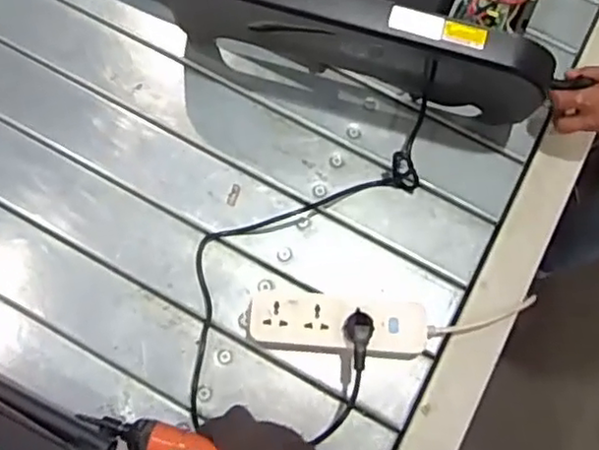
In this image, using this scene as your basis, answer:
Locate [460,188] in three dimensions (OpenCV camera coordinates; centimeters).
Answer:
(22.3, -5.1, 91.6)

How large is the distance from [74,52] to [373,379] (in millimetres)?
633

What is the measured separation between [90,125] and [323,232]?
354mm

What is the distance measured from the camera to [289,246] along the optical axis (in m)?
0.872

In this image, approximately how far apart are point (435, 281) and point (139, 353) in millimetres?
390

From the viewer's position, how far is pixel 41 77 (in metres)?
0.910

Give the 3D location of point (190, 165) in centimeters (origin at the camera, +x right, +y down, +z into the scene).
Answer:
(-14.8, -8.0, 88.4)

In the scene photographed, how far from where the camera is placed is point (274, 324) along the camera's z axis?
79.9cm

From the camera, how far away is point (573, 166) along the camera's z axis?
35.63 inches

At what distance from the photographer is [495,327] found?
856 millimetres

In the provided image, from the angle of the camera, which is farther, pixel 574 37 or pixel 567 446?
pixel 567 446

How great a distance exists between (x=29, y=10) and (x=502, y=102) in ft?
2.322

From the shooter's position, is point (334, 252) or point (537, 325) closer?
point (334, 252)

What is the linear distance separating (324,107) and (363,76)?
0.078 metres

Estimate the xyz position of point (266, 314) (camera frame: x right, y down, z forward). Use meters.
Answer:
(-0.041, 0.109, 0.802)

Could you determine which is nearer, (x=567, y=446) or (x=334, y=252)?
(x=334, y=252)

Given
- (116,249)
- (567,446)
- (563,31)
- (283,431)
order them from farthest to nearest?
(567,446)
(563,31)
(116,249)
(283,431)

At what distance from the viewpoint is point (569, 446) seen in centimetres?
150.4

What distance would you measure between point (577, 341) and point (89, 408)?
1.221 meters

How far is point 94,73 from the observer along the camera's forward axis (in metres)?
0.947

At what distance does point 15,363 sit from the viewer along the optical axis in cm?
79.8

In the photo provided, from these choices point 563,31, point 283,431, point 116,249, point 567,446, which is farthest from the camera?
point 567,446

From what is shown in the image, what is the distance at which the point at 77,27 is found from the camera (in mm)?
965
